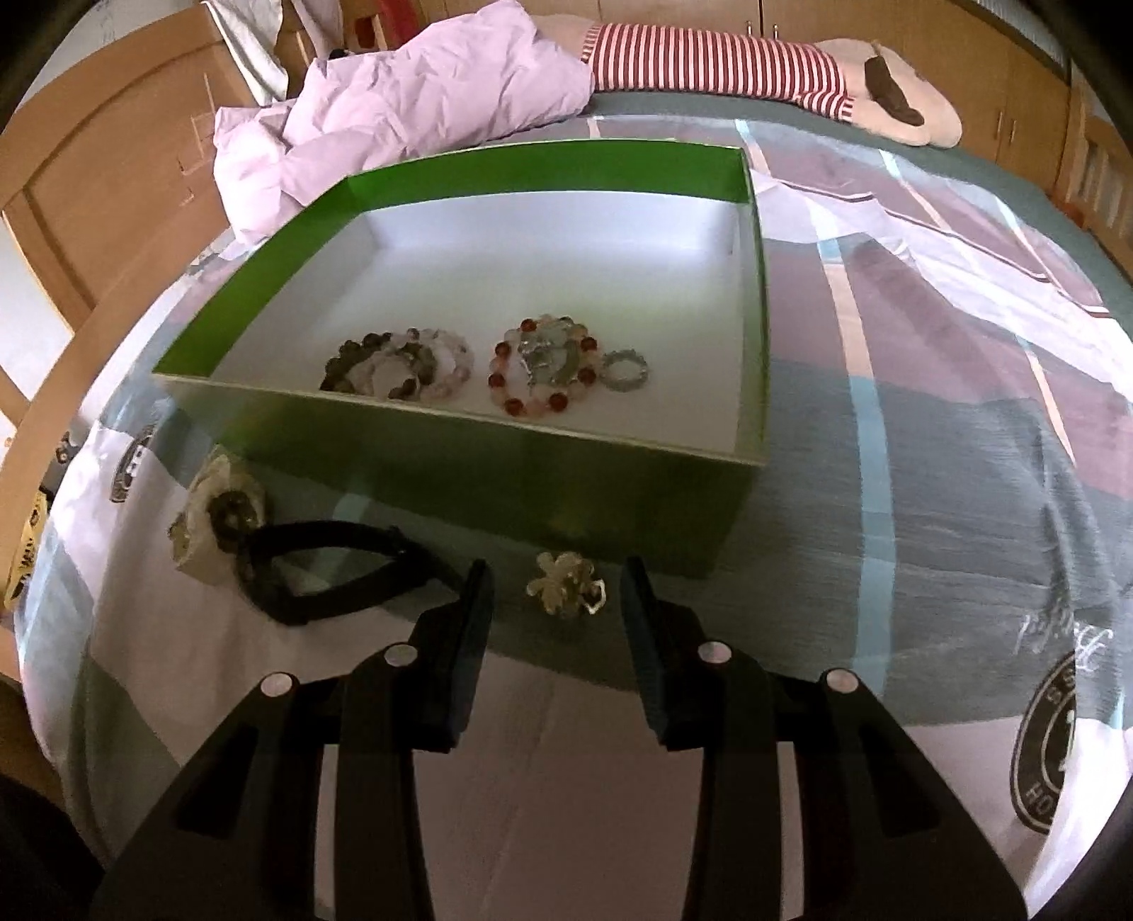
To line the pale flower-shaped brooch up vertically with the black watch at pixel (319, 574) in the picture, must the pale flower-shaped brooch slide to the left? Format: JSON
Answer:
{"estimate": "yes"}
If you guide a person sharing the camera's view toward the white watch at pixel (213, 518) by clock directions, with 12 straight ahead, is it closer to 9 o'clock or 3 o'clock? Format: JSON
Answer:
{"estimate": "9 o'clock"}
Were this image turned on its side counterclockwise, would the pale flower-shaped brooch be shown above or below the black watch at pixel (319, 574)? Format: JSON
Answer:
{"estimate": "above"}
